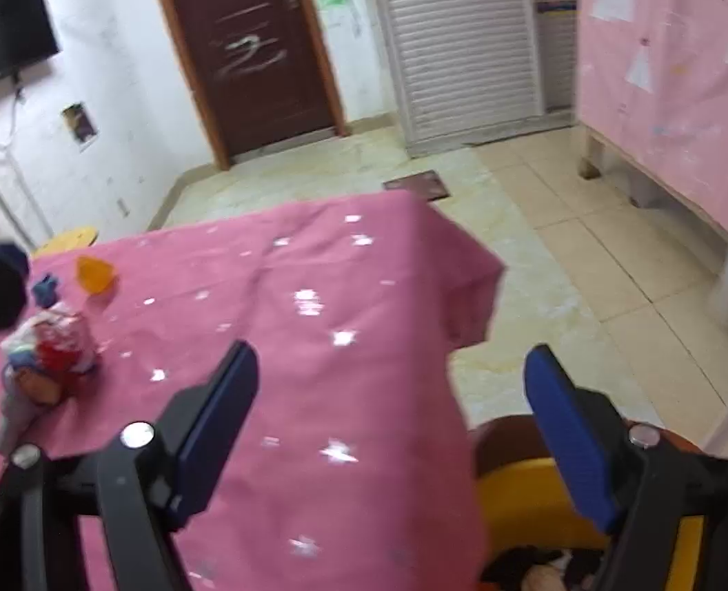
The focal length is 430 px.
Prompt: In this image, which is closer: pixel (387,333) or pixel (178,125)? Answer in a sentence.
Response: Of pixel (387,333) and pixel (178,125), nearest the camera position is pixel (387,333).

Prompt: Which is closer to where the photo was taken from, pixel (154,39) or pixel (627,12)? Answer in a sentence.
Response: Checking pixel (154,39) against pixel (627,12), the one with less depth is pixel (627,12).

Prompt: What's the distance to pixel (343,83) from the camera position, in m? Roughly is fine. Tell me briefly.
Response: The image puts pixel (343,83) at a depth of 2.4m.

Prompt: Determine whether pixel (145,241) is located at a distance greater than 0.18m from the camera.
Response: Yes

